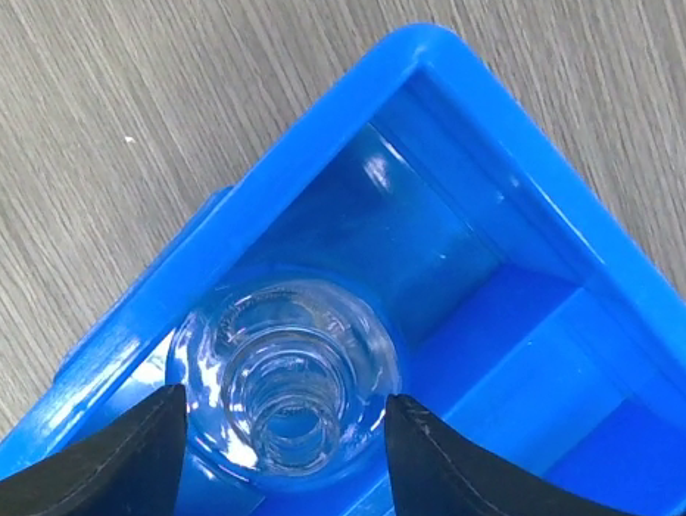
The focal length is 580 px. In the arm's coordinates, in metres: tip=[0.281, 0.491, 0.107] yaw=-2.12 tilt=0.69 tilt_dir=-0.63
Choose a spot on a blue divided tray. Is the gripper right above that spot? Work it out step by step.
Blue divided tray: pixel (414, 187)
Spot straight below the gripper: (281, 395)
Error right in the image ≈ 0.054 m
Error up in the image ≈ 0.060 m
Image right, in the arm's axes = (cos(yaw), sin(yaw)) = (cos(-2.12), sin(-2.12)) = (-0.522, -0.853)
Image up, in the arm's axes = (-sin(yaw), cos(yaw)) = (0.853, -0.522)
Move = error right × image right + error up × image up = 0.054 × (-0.522, -0.853) + 0.060 × (0.853, -0.522) = (0.023, -0.077) m
Target = tip + move = (0.281, 0.491) + (0.023, -0.077) = (0.304, 0.414) m
Length of the move = √(0.023² + (-0.077)²) = 0.080 m
Lined up (within 0.02 m)? 0.080 ≥ 0.02, so no
